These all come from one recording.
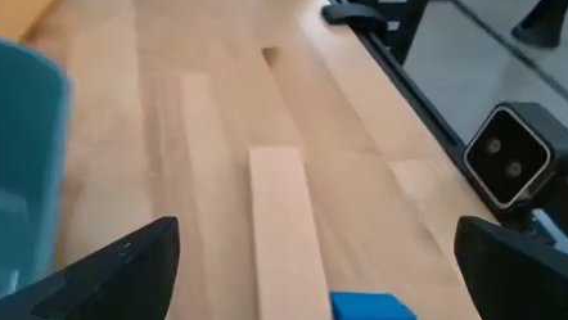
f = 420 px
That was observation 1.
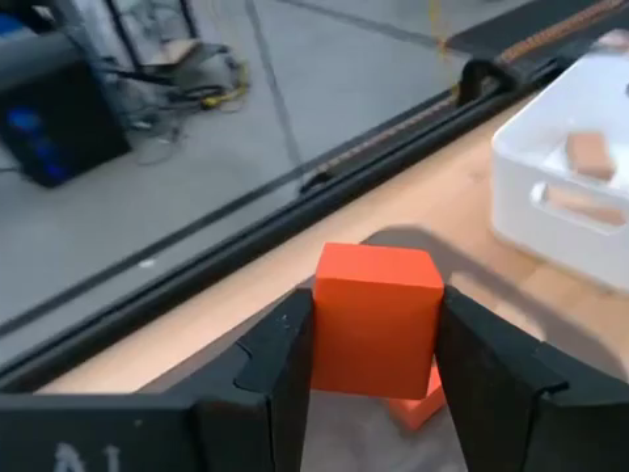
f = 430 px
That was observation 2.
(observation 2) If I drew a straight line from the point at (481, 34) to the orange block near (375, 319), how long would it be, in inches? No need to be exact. Approx. 121 in
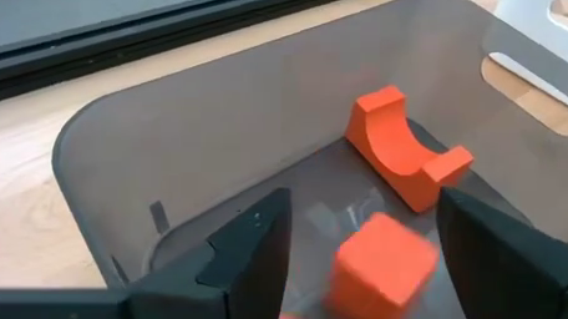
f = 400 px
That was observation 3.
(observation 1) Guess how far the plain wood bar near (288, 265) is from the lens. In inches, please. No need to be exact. Approx. 7 in
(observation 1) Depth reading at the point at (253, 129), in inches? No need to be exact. Approx. 10 in
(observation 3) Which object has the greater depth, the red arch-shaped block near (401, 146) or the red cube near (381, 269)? The red arch-shaped block
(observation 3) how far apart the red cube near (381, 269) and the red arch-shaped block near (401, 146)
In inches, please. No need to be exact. Approx. 3 in
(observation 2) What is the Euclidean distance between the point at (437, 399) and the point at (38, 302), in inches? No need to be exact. Approx. 63 in
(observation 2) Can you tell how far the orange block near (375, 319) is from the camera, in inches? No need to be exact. Approx. 4 in
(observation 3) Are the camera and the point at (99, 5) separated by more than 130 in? No
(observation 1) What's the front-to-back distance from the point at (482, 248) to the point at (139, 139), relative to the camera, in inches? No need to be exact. Approx. 6 in
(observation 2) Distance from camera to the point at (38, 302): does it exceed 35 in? Yes
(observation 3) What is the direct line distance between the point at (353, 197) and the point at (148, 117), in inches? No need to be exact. Approx. 4 in
